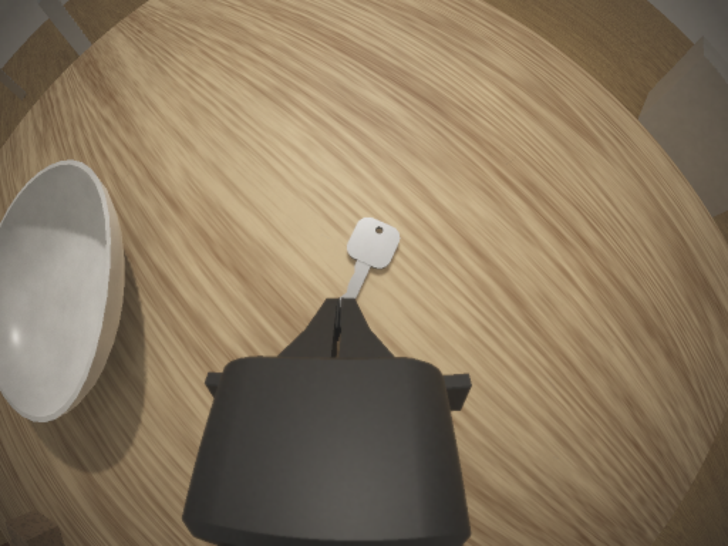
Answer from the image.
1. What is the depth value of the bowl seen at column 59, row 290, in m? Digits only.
0.148
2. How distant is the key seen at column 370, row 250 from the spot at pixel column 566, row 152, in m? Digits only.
0.150
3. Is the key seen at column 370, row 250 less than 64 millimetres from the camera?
Nope.
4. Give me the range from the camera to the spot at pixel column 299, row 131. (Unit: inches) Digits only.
6.8
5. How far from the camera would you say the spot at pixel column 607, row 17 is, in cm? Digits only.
129.6
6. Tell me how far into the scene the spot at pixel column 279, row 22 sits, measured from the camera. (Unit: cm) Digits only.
19.9
